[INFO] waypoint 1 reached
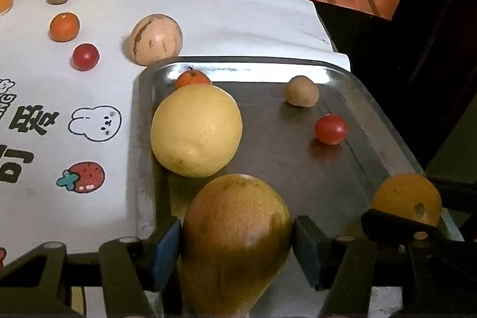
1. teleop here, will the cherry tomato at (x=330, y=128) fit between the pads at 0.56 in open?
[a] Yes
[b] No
b
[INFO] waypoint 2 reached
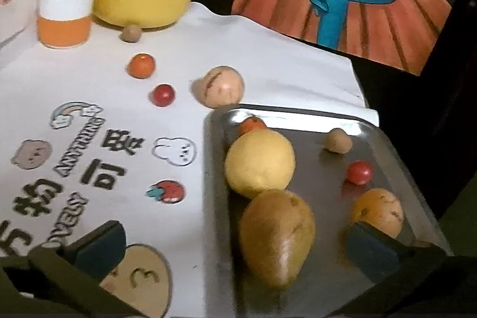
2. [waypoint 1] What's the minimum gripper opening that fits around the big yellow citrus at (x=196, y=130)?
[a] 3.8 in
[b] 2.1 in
b
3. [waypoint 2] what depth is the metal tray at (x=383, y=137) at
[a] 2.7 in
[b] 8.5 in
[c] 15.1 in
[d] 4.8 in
c
